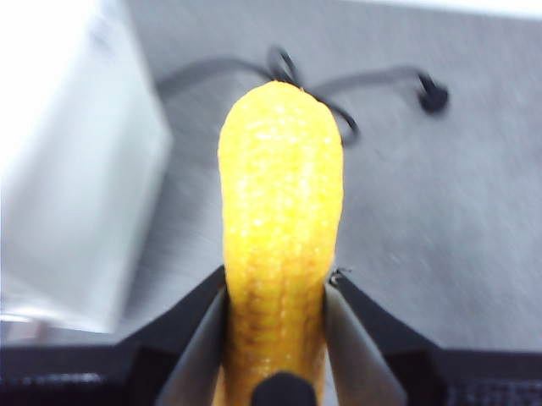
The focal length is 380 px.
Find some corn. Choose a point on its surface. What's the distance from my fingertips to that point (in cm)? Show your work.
Where the fingertips would meet: pixel (277, 275), depth ≈ 13.4 cm
Corn: pixel (279, 145), depth ≈ 10.1 cm
Forward = object depth - fingertip depth = 10.1 - 13.4 = -3.3 cm
Right of the fingertips ≈ 0.1 cm
Down from the fingertips ≈ -4.1 cm
Straight-line distance = √(forward² + right² + down²) = √((-3.3)² + 0.1² + (-4.1)²) = 5.3 cm
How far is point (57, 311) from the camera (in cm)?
24.1
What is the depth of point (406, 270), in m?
0.39
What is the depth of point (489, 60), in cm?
54.1
